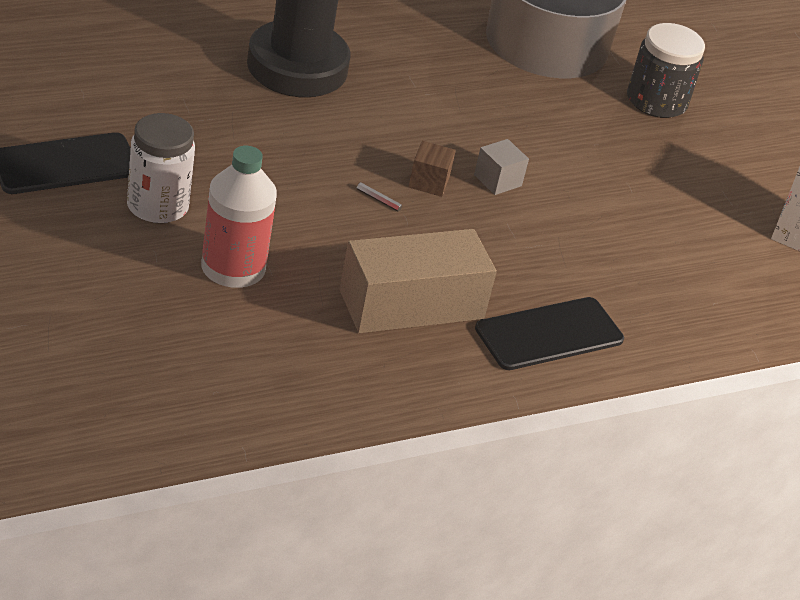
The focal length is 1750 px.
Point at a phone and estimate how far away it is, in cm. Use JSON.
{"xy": [549, 333], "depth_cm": 187.1}
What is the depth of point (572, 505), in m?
1.630
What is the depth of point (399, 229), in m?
1.973
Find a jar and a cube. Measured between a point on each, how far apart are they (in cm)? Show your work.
Jar: at (666, 70), depth ≈ 216.7 cm
Cube: at (501, 166), depth ≈ 202.2 cm
Offset across the image ≈ 24.9 cm
Depth offset = 216.7 - 202.2 = 14.5 cm
Total distance = √(offset across the image² + depth offset²) = √(24.9² + 14.5²) = 28.8 cm
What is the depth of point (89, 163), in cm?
195.8
